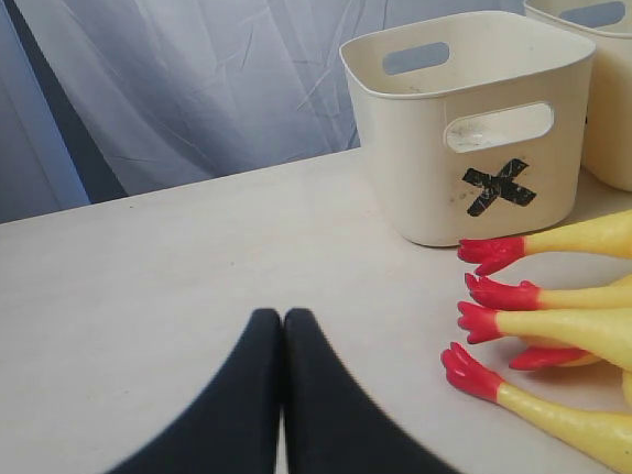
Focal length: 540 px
(1) Horizontal and vertical move so the jaws point at the red feet seen at [467, 374], in cm? Positive means right and up.
Solution: (11.0, -13.6)
(2) Along the gripper's forward direction, how far do the fingertips have left to the red feet seen at [467, 374], in cm?
Solution: 16.5
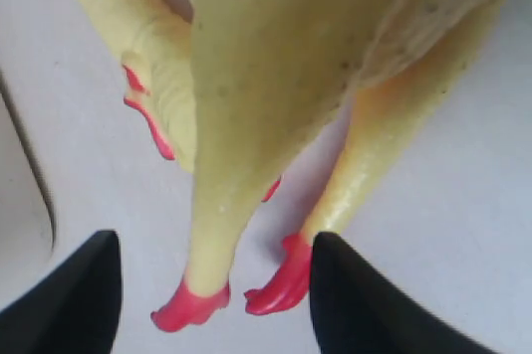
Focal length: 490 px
(3) Horizontal and vertical move so the jaws point at the red feet seen at [187, 308], in cm? Count right and up as positive.
Solution: (-0.9, -3.2)
(4) Along the gripper's forward direction, how far do the fingertips have left to the red feet seen at [187, 308], in cm?
Solution: 2.2
